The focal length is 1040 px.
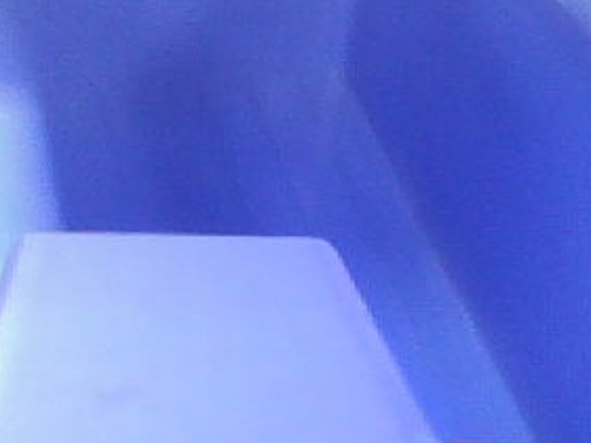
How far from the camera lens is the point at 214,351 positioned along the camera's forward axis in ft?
0.344

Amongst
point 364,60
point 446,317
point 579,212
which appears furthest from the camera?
point 364,60

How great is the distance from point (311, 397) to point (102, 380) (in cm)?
2.0

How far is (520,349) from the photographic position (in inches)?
18.16

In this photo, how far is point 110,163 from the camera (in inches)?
22.44

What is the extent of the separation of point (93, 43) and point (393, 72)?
17.1 cm

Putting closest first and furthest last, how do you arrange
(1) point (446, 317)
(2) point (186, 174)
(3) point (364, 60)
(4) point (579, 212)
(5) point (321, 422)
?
(5) point (321, 422), (4) point (579, 212), (1) point (446, 317), (2) point (186, 174), (3) point (364, 60)

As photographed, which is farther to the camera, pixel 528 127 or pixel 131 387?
pixel 528 127

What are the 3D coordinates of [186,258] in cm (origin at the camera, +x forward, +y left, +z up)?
(13.0, 1.3, -0.5)

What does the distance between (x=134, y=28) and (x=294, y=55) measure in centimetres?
9.8

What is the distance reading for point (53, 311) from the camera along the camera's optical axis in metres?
0.111

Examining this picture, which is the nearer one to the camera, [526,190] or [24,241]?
[24,241]

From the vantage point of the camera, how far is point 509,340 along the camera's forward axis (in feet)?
1.538

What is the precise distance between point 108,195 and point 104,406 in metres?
0.468

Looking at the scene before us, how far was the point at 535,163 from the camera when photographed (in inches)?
17.41

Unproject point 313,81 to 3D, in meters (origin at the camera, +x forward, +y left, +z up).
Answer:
(0.637, -0.010, 0.084)

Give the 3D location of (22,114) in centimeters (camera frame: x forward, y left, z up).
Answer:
(59.6, 15.8, 6.2)

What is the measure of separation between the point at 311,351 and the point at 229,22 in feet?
1.712

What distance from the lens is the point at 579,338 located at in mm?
420

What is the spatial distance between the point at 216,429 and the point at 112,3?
0.524m

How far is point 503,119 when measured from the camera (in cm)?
46.5

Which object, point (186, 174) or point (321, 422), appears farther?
point (186, 174)

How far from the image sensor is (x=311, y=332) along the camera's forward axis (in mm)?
111
